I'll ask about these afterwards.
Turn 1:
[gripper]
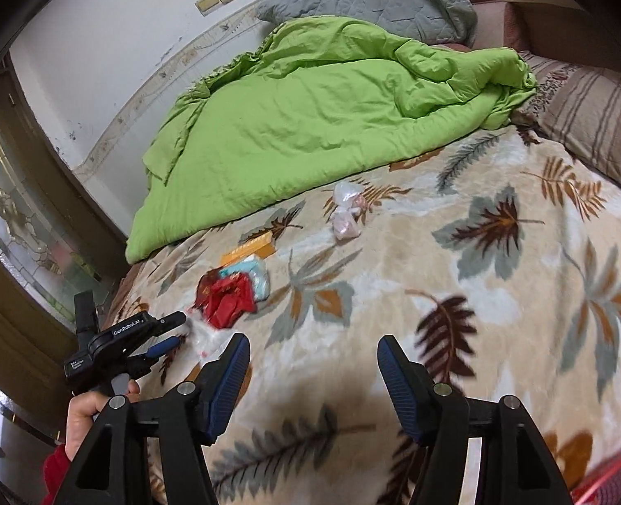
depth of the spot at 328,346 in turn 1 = 24.3 centimeters
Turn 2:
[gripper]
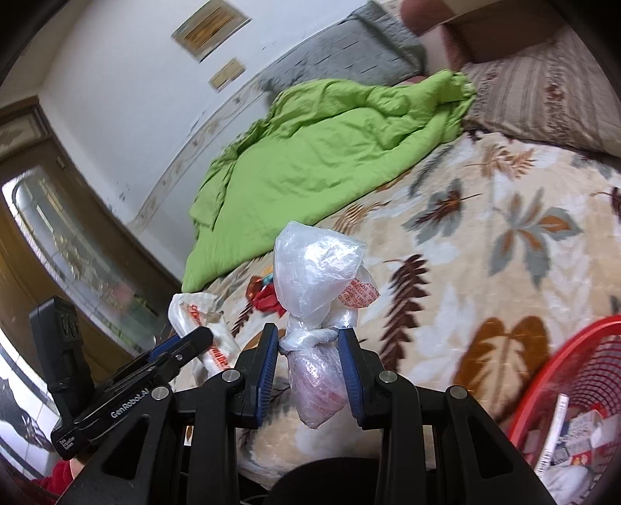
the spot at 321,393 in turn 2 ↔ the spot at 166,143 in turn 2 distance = 133.8 centimeters
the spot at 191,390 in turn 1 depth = 7.0 centimeters
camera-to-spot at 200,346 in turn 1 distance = 32.8 centimeters
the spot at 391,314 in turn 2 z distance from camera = 27.1 centimeters
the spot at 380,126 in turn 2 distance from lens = 60.3 centimeters
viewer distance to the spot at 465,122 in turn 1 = 39.1 centimeters
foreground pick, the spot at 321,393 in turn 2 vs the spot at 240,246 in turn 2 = The spot at 321,393 in turn 2
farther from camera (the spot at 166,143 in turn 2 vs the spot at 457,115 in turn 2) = The spot at 166,143 in turn 2
